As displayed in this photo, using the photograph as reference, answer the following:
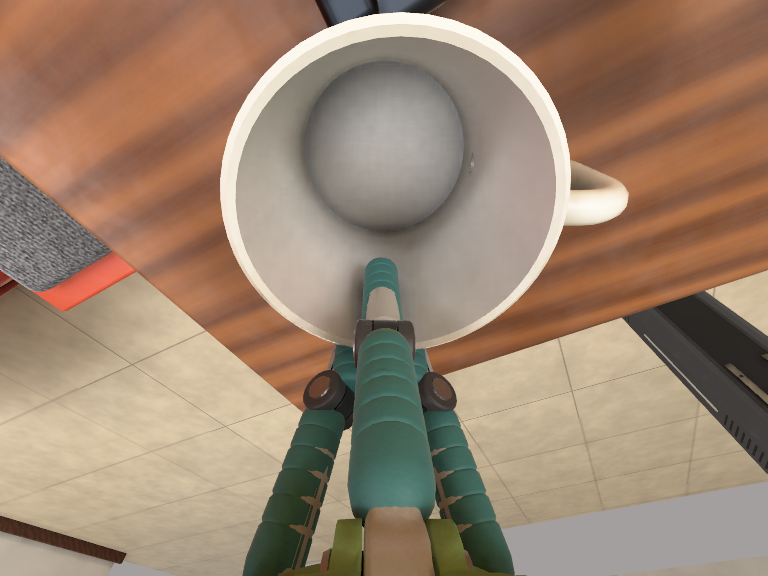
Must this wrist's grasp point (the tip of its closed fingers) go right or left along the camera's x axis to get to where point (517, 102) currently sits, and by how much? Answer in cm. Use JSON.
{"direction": "right", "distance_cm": 3.3}

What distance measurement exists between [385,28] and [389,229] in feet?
0.398

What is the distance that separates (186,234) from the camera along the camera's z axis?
272 millimetres

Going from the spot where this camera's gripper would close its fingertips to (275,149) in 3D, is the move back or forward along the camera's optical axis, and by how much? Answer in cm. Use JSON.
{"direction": "back", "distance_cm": 2.7}

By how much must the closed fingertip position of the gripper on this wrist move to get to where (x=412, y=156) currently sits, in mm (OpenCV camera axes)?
(16, -73, 27)

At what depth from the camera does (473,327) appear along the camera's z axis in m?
0.104

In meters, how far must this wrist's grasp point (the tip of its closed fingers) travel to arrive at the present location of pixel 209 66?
0.199

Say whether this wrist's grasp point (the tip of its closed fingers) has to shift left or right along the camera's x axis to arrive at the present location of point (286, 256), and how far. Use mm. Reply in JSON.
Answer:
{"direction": "left", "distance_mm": 33}

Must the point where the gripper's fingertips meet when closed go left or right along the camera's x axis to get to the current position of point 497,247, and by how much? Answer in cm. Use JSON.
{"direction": "right", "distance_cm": 4.2}

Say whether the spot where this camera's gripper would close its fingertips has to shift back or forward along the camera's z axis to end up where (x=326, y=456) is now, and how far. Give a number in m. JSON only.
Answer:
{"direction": "back", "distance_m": 0.043}

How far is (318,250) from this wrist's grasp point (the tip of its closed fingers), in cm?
3.6

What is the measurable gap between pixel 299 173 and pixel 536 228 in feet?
0.344

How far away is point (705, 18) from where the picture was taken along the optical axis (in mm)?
192

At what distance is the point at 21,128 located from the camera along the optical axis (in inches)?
8.75

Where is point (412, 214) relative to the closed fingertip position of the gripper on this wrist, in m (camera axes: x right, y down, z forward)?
(0.017, -0.048, 0.045)

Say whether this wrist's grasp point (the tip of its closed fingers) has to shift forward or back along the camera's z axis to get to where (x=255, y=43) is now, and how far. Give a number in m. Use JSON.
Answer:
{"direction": "forward", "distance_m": 0.065}

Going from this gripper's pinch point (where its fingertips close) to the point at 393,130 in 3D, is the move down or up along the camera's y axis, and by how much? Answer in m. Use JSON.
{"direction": "up", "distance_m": 0.083}

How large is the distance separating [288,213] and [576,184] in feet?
0.360

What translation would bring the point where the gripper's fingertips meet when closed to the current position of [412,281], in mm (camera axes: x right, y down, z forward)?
(14, -10, 6)

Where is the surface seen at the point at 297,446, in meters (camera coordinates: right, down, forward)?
(-0.024, 0.044, 0.088)
